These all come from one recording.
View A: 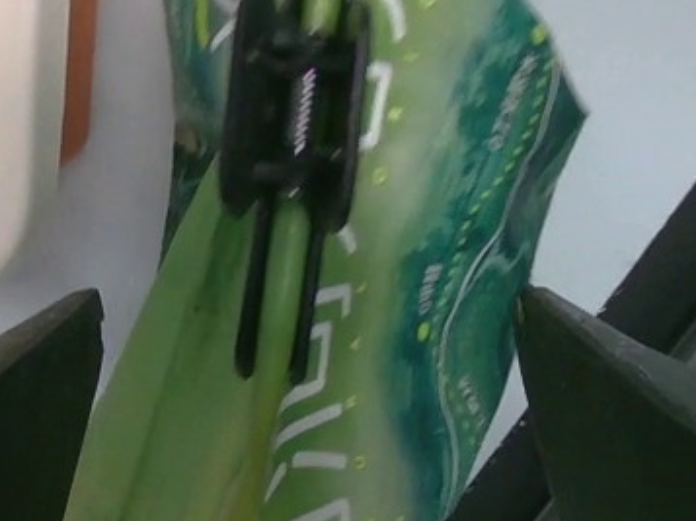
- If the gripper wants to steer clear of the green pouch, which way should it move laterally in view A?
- right
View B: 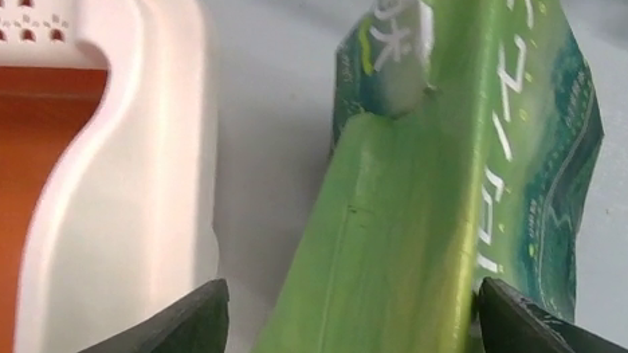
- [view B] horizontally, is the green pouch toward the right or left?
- right
